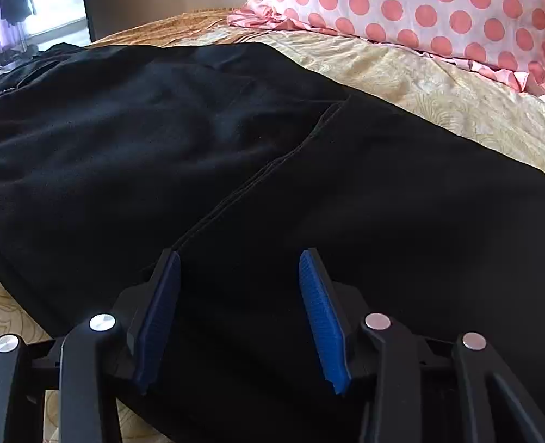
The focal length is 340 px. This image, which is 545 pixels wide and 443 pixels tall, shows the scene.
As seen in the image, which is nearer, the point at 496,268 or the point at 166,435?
the point at 166,435

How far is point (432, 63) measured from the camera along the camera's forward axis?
32.2 centimetres

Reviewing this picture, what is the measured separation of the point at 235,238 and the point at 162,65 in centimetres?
19.9

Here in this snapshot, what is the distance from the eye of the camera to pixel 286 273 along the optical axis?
0.420 feet

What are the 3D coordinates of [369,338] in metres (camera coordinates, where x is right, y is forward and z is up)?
(0.023, 0.075, -0.028)

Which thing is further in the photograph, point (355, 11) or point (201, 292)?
point (355, 11)

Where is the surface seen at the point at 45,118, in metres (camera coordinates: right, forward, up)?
(-0.176, 0.209, 0.076)

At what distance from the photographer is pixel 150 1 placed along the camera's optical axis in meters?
0.679

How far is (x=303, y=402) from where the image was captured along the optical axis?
0.095 metres

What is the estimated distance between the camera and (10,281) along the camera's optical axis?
0.112m

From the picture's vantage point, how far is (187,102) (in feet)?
0.706

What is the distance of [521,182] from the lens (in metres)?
0.162

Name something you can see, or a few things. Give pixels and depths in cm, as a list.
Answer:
- bed [459,87]: 27.8 cm
- pants [241,158]: 17.1 cm

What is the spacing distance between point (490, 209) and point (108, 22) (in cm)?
105.3

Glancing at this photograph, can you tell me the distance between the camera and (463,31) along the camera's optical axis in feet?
0.980

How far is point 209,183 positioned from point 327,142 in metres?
0.069

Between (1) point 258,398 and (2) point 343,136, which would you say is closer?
(1) point 258,398

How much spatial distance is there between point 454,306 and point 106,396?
122 millimetres
